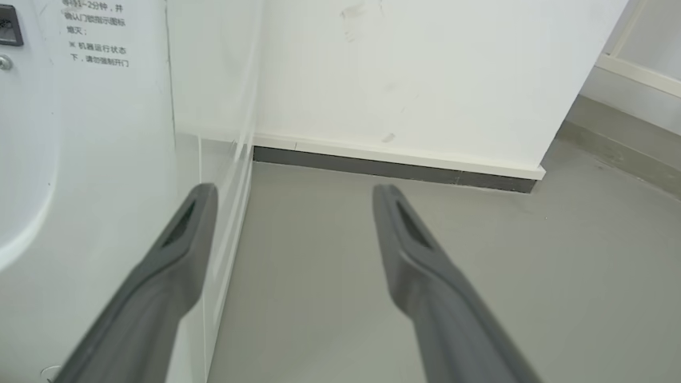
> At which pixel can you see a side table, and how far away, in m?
I don't see a side table.
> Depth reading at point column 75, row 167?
I'd say 0.226 metres.
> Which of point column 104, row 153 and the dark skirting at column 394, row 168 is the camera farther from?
The dark skirting at column 394, row 168 is further away.
